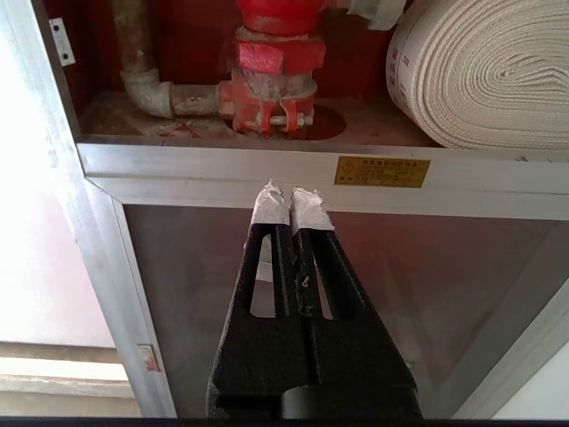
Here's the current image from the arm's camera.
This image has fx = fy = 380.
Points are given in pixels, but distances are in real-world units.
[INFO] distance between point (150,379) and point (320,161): 518 millimeters.
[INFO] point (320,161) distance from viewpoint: 385 millimeters.
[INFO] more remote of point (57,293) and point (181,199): Point (57,293).
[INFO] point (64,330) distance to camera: 936 millimeters.
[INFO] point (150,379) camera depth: 659 millimeters.
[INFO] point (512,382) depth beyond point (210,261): 196 millimeters.
